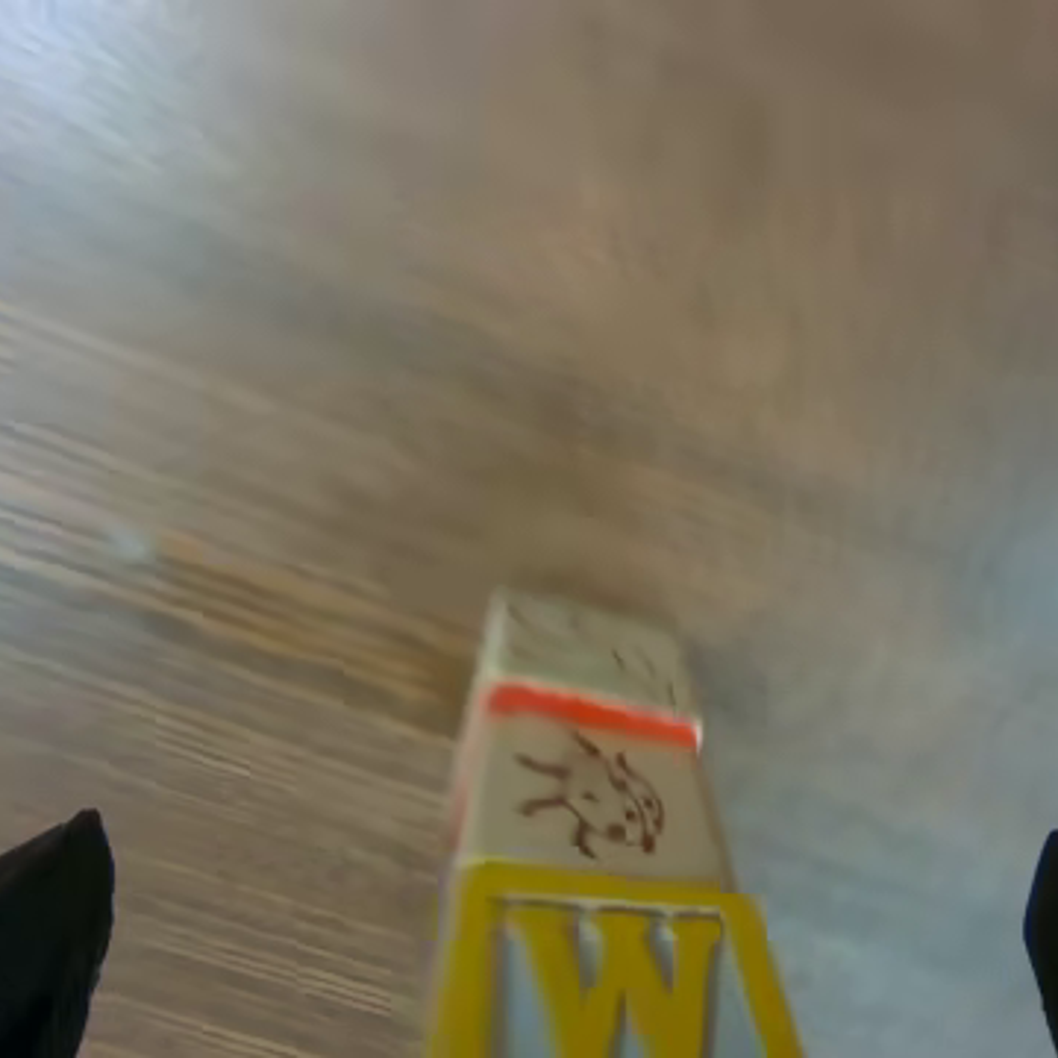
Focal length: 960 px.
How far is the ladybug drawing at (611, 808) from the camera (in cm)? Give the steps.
True size ≈ 1.7 cm
Edges: (534, 759), (656, 837)
Size in the image = √((656 - 534)² + (837 - 759)²) = 145 px
Depth = focal length × true size / size in the image = 960 × 1.7 / 145 = 11.3 cm
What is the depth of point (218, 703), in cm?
15.5
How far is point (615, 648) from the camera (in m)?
0.142
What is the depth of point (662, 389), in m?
0.141
